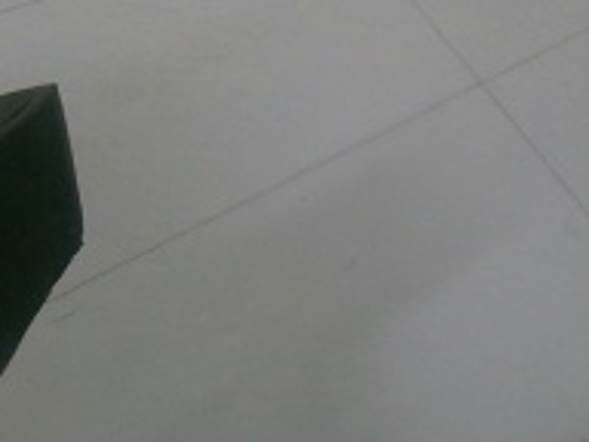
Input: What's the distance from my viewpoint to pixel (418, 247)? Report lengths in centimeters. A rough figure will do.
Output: 20cm
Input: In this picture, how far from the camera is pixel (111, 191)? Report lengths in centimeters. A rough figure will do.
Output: 19cm
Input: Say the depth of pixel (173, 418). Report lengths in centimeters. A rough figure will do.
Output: 17cm
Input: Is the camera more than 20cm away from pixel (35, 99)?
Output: No
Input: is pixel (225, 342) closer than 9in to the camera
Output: Yes
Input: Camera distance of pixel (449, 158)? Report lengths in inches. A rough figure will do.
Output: 8in
